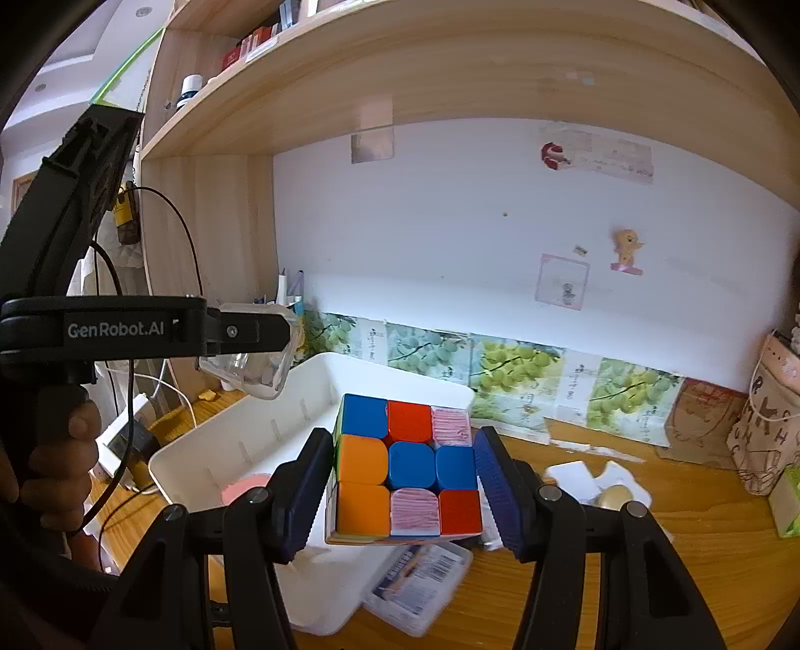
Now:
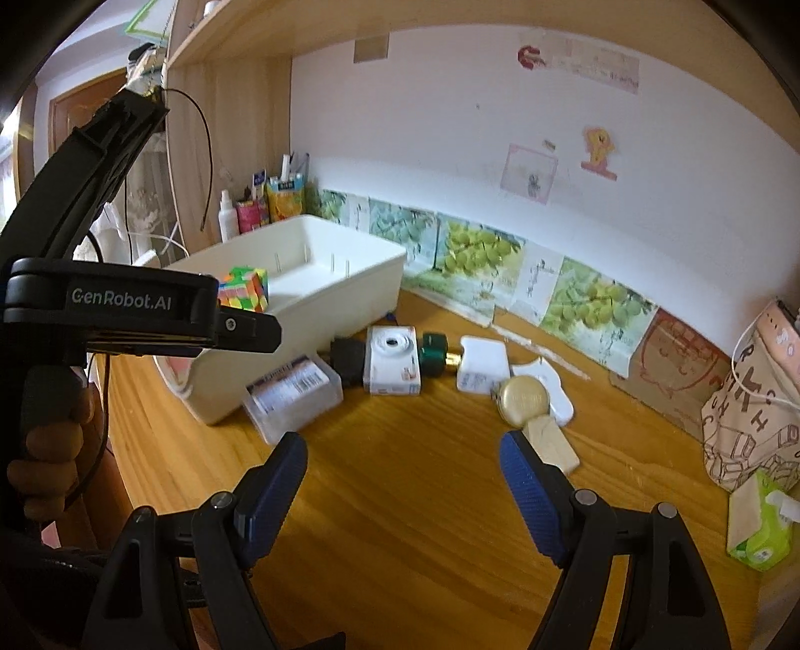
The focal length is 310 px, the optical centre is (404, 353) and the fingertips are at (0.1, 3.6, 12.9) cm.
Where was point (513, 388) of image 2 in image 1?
[611, 500]
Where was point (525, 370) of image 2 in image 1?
[606, 478]
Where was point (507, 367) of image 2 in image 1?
[593, 483]
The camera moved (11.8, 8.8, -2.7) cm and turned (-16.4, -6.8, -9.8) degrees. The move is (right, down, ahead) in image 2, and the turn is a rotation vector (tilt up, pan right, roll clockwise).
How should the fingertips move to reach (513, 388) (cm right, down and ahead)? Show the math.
In image 1: (611, 500)
Lens distortion: too large to triangulate
Depth ≈ 28.6 cm
Right of the camera ≈ 10.5 cm
Down from the camera ≈ 3.4 cm
Offset = (right, down, depth) - fingertips = (10.5, 3.4, 28.6) - (0.1, 3.6, 12.9) = (10.4, -0.2, 15.7) cm
Would closing now pinch that exact spot? no
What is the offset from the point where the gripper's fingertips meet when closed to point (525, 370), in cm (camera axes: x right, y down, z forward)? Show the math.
In image 1: (606, 478)
Lens distortion: too large to triangulate
Depth ≈ 32.2 cm
Right of the camera ≈ 13.3 cm
Down from the camera ≈ 1.8 cm
Offset = (right, down, depth) - fingertips = (13.3, 1.8, 32.2) - (0.1, 3.6, 12.9) = (13.2, -1.8, 19.3) cm
Would closing now pinch that exact spot? no
